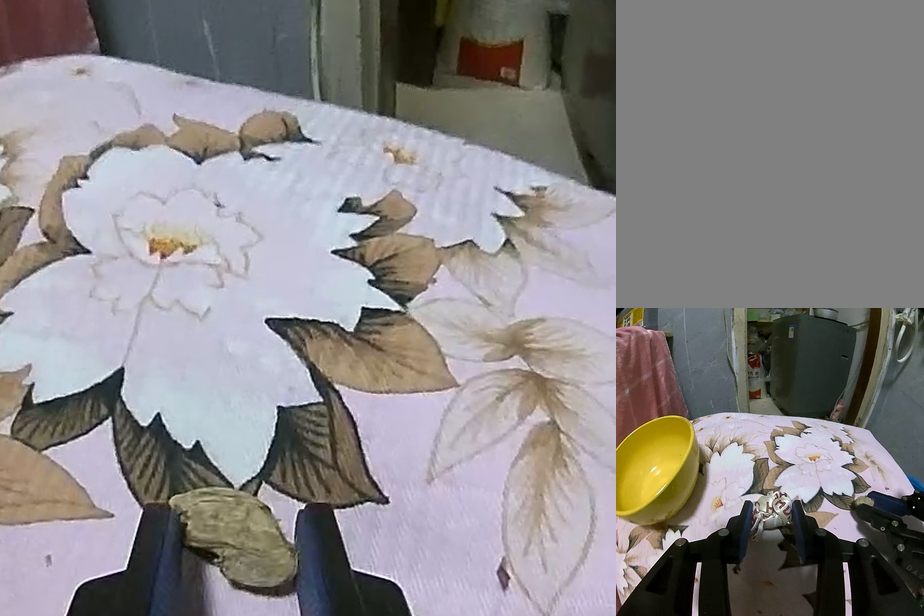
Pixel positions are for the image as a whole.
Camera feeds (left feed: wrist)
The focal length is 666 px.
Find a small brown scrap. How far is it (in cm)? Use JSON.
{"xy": [240, 535], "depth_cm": 12.5}
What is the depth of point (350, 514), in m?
0.124
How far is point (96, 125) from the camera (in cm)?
21.8
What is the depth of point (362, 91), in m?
0.584
